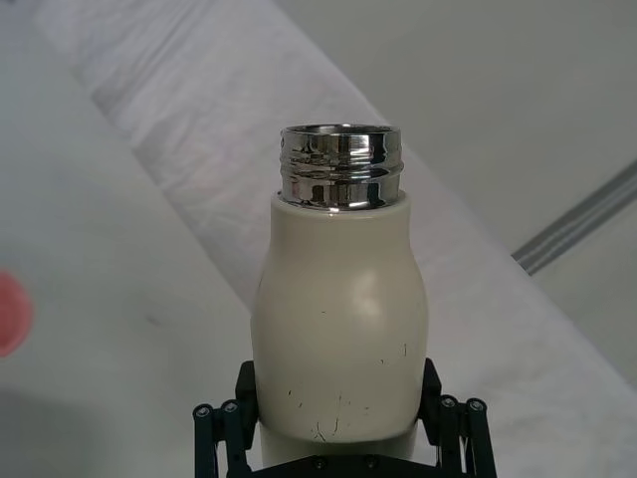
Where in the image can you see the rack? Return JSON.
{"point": null}
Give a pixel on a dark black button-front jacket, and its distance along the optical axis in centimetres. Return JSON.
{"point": null, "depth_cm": null}
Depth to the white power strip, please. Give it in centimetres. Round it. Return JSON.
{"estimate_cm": null}
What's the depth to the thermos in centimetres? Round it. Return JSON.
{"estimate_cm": 13}
